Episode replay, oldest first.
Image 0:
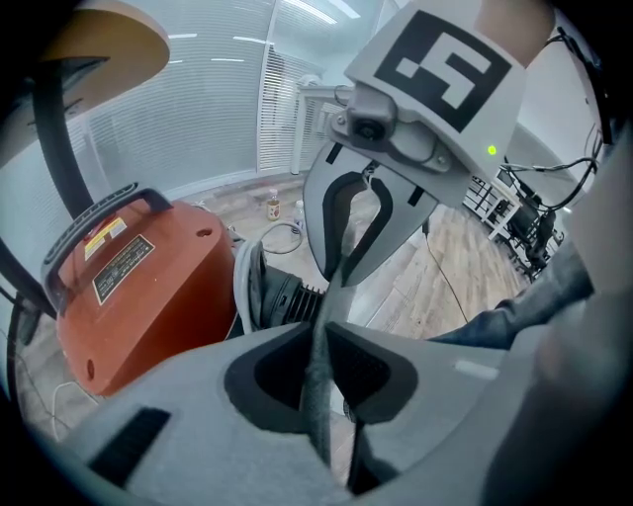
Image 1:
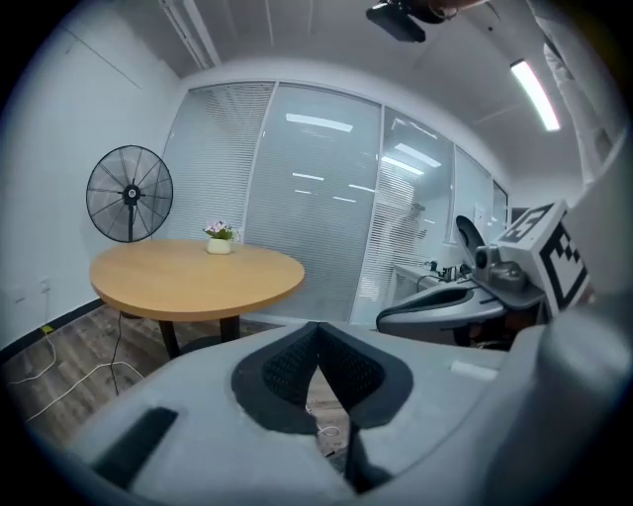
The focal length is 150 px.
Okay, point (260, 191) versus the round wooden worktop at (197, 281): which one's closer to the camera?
The round wooden worktop at (197, 281)
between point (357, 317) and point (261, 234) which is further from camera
Point (357, 317)
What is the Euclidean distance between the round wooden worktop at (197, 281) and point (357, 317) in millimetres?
Around 1456 millimetres
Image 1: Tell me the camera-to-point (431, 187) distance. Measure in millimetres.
Around 1337 millimetres
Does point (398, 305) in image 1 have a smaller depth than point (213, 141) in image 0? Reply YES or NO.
YES
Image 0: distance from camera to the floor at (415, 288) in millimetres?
Around 672 millimetres
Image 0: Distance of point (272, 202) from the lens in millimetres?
Around 741 millimetres
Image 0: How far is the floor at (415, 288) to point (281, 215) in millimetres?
Around 840 millimetres
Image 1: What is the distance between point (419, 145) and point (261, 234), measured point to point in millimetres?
Around 1904 millimetres
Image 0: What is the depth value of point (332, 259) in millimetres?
Around 126 millimetres
